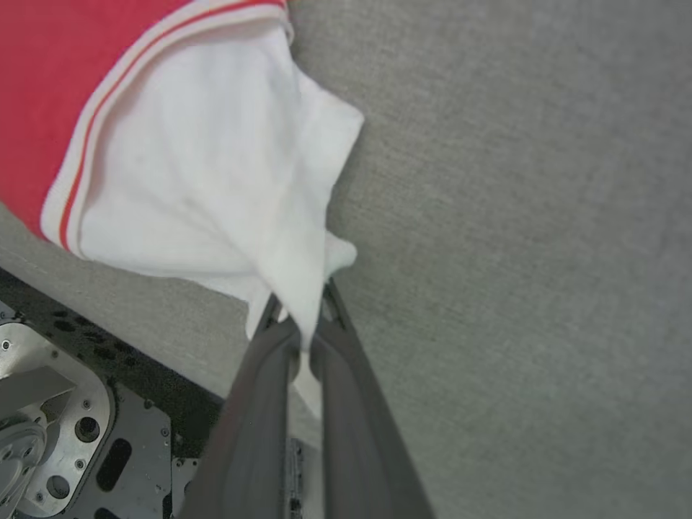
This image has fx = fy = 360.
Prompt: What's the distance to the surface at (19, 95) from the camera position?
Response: Somewhere near 12.6cm.

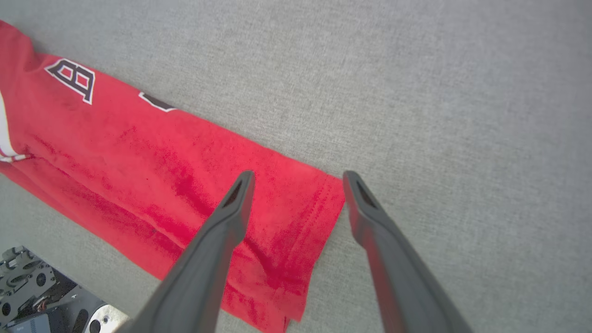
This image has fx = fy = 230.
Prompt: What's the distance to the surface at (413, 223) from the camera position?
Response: Somewhere near 15.5cm.

